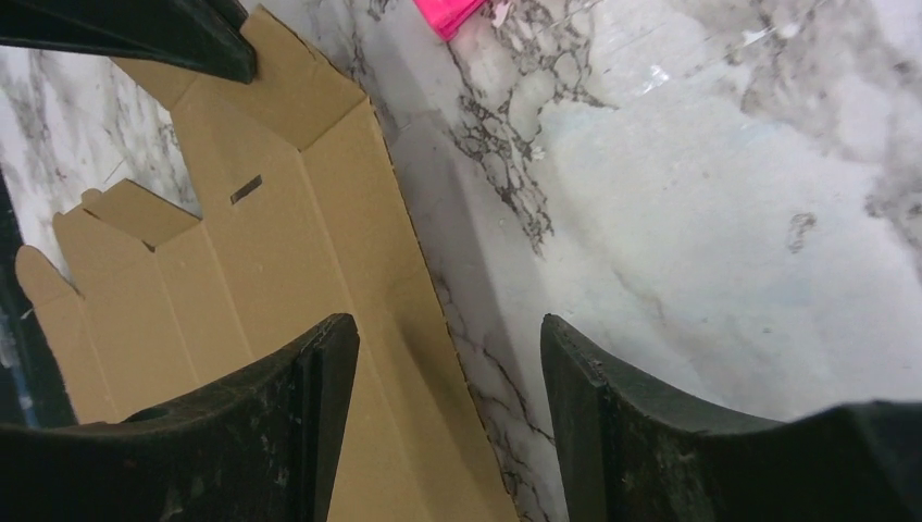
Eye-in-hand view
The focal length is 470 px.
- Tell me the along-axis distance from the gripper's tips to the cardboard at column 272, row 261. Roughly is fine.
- ~5 centimetres.
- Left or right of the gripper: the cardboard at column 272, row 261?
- Left.
